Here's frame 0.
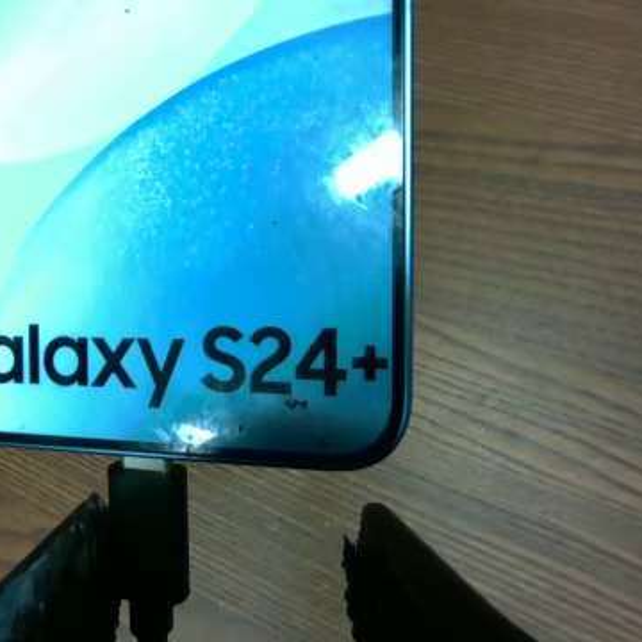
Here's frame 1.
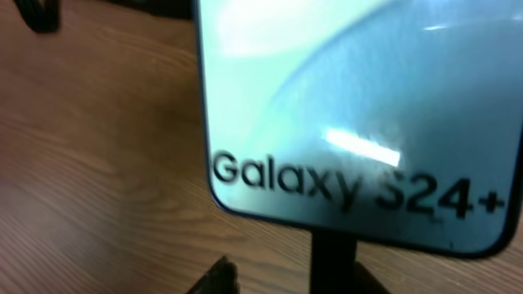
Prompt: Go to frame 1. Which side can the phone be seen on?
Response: Right

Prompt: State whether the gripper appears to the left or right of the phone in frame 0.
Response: Right

